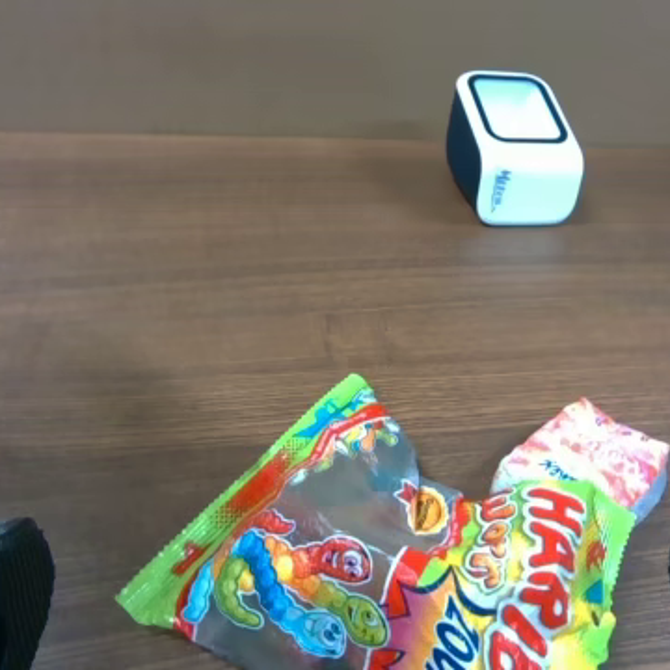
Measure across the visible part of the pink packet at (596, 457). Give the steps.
Physical span ≈ 6.5 cm
Opposite edges: (525, 441), (667, 473)
Span in the image = √((667 − 525)² + (473 − 441)²) = 146 px
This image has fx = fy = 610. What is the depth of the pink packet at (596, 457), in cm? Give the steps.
Distance from the camera = focal length × physical span ÷ span in the image = 610 × 6.5 ÷ 146 = 27.2 cm
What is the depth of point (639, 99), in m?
0.634
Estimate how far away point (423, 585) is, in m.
0.195
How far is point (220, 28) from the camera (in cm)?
52.1
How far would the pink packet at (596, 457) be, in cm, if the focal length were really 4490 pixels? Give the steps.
Distance from the camera = focal length × physical span ÷ span in the image = 4490 × 6.5 ÷ 146 = 199.9 cm
